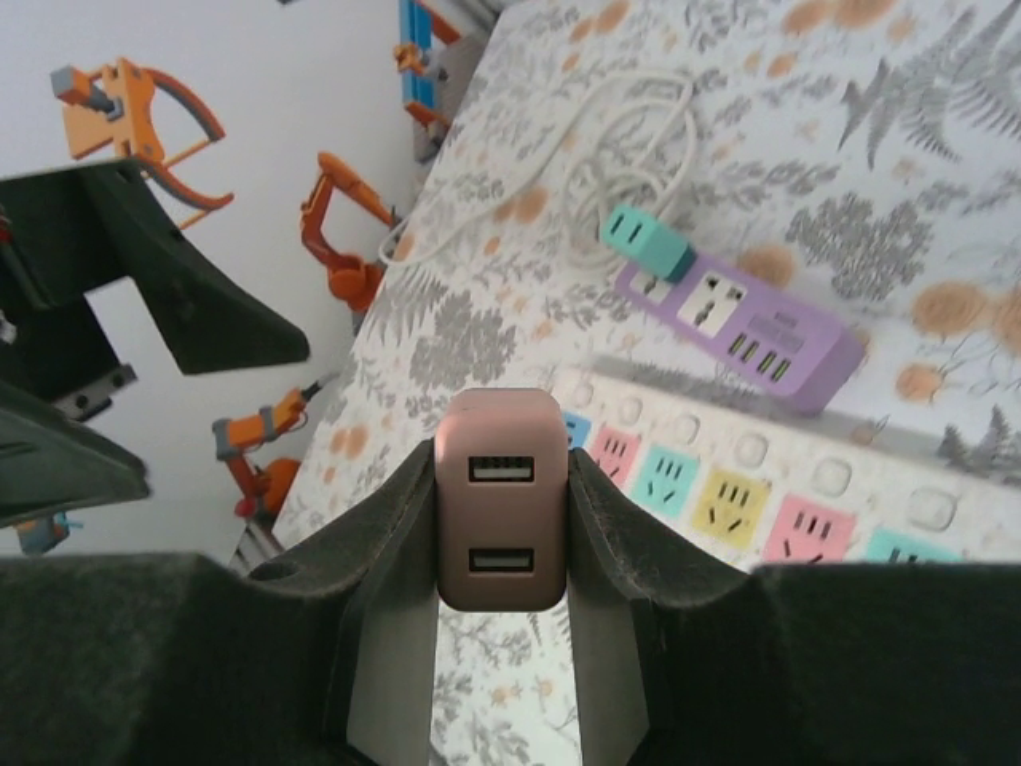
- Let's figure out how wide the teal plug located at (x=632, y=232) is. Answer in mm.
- Approximately 25 millimeters
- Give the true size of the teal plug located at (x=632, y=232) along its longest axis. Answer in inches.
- Approximately 2.3 inches
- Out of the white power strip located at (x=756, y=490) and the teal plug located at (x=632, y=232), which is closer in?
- The white power strip
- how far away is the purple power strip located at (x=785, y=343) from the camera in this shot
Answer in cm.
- Approximately 32.7 centimeters
